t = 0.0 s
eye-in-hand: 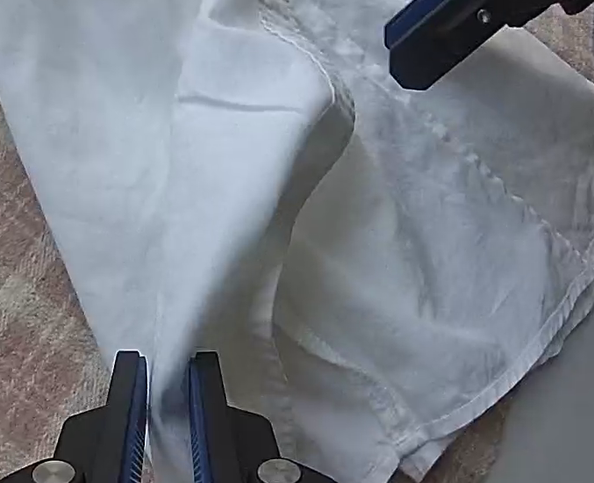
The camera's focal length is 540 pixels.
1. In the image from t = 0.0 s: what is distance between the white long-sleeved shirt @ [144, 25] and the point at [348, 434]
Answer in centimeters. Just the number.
14.7
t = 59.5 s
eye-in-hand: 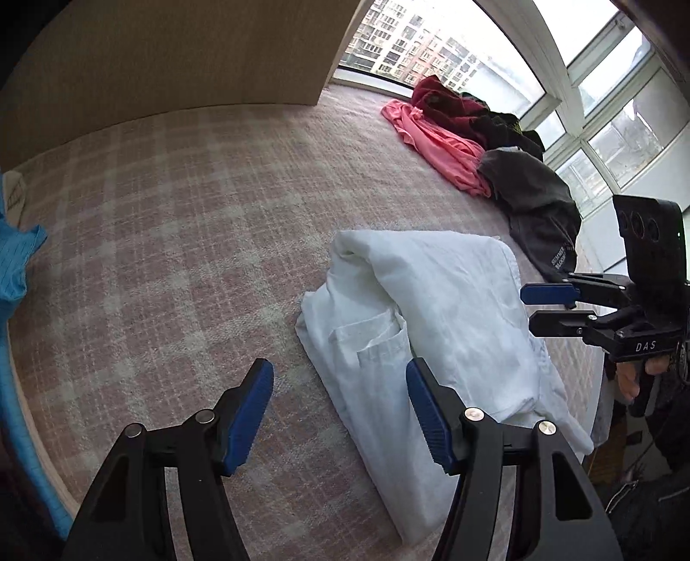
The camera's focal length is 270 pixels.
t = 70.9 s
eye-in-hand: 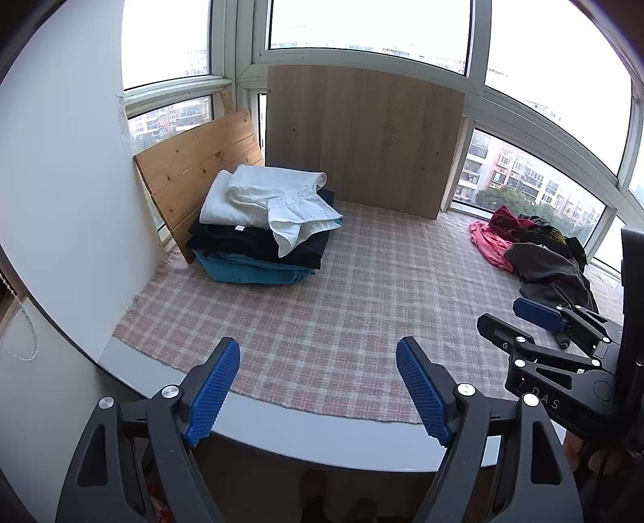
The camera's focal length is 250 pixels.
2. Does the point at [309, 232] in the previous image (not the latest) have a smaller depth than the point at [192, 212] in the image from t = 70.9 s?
Yes.
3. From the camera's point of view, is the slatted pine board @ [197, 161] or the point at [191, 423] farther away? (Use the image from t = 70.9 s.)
slatted pine board @ [197, 161]
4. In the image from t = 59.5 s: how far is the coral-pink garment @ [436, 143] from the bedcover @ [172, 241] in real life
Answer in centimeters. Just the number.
35.0
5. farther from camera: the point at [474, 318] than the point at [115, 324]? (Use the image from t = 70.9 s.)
Yes.
